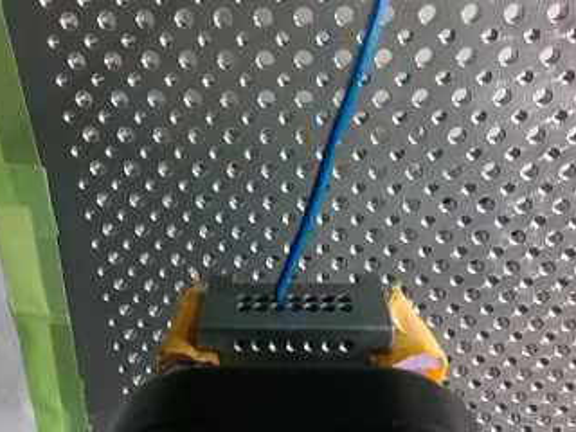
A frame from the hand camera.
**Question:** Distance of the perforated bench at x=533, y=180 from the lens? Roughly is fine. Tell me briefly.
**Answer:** It's about 30 cm away.

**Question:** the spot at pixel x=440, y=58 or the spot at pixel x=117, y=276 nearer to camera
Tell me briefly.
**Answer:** The spot at pixel x=440, y=58 is closer.

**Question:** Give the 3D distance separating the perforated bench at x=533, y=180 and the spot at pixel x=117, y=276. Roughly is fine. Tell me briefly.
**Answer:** About 25 cm.

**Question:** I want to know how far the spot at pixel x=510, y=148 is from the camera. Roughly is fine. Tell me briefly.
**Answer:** It's 29 cm away.

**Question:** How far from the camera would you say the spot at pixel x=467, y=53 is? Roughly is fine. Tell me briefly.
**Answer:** That's 27 cm.

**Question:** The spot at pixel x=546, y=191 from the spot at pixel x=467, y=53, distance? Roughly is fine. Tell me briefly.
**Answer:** Estimated: 9 cm.

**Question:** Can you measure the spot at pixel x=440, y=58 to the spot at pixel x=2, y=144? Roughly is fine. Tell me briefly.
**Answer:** My estimate is 25 cm.

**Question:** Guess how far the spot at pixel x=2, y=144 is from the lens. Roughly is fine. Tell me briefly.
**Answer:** That's 31 cm.

